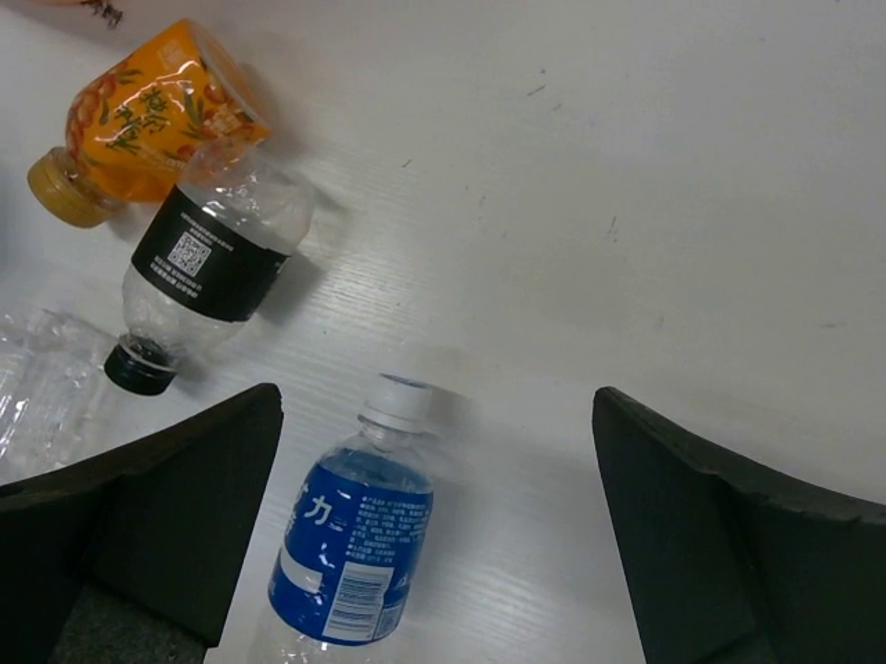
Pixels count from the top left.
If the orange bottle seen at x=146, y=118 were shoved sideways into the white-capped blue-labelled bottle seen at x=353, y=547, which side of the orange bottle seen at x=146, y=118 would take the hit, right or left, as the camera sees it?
Right.
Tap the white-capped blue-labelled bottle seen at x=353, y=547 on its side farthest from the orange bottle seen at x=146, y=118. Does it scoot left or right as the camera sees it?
Left.
